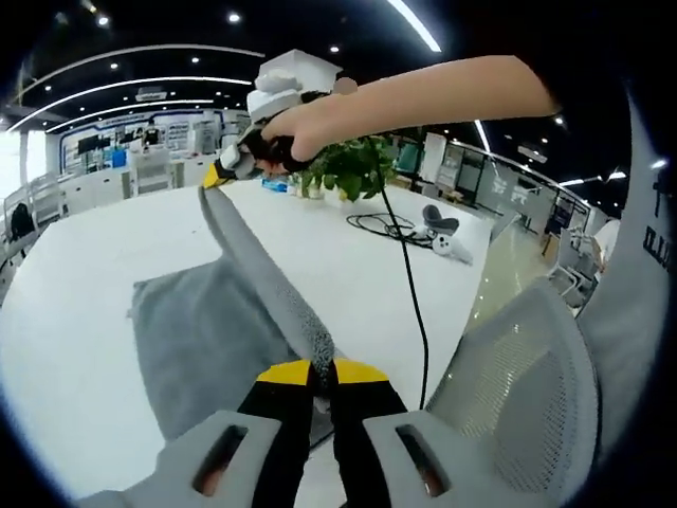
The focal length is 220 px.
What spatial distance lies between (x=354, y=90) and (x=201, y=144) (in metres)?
3.609

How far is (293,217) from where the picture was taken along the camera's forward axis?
69.1 centimetres

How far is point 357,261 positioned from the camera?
500 mm

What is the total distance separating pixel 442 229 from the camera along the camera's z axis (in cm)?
75.8

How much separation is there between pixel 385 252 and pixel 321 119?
0.430 metres

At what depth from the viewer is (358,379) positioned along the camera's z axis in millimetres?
84

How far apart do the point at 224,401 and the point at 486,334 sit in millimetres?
378

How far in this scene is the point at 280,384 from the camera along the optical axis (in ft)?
0.260

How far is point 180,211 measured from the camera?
2.019 feet

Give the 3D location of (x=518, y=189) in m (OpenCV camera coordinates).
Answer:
(4.981, -1.785, 4.184)

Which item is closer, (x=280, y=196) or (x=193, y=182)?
(x=280, y=196)

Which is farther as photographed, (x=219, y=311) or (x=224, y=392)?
(x=219, y=311)

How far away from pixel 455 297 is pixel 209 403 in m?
0.473

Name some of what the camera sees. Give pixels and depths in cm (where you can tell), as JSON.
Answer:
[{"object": "bench", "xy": [74, 318]}, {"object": "grey towel", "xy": [201, 338], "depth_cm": 24.2}]

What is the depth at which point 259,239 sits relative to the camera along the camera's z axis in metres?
0.517

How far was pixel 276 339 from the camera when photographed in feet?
0.894

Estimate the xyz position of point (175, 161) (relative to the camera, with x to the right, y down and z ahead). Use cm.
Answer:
(-189.9, -116.6, 206.0)

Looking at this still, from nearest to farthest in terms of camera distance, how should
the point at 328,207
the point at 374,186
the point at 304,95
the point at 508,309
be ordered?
the point at 304,95, the point at 508,309, the point at 374,186, the point at 328,207
